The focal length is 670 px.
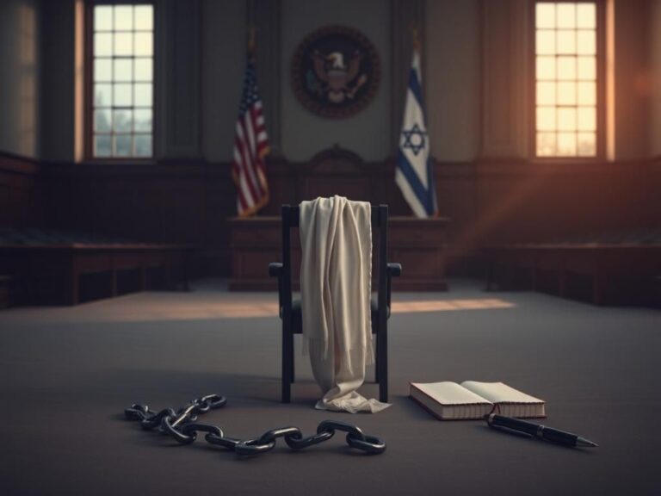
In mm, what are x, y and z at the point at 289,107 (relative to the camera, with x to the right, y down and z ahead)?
(-619, -2129, 10148)

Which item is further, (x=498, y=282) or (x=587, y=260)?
(x=498, y=282)

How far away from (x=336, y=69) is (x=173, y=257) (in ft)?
12.2

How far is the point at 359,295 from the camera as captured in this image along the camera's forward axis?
245 centimetres

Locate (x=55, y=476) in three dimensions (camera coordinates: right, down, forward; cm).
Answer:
(-66, 55, 161)

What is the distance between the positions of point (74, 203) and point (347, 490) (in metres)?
9.47

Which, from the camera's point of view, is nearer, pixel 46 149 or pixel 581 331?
pixel 581 331

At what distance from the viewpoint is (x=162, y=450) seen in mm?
1828

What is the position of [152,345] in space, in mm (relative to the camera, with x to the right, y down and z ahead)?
(-1011, 556, 3816)

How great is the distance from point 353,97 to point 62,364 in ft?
25.0

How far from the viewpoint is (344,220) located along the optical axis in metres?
2.50

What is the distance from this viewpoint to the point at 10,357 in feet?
11.1

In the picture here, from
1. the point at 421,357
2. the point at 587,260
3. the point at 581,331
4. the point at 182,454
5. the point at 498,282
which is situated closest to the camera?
the point at 182,454

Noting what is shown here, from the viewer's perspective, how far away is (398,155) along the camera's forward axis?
8875 millimetres

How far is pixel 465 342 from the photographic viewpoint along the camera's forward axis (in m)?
3.97

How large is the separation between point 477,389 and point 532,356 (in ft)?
3.98

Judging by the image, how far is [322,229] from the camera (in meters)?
2.44

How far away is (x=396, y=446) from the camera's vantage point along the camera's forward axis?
6.14ft

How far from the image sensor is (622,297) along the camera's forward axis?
250 inches

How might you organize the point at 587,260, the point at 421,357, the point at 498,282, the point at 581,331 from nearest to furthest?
the point at 421,357
the point at 581,331
the point at 587,260
the point at 498,282

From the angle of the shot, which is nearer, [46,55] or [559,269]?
[559,269]

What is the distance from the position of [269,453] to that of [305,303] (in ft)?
2.39

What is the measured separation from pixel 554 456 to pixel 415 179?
715 cm
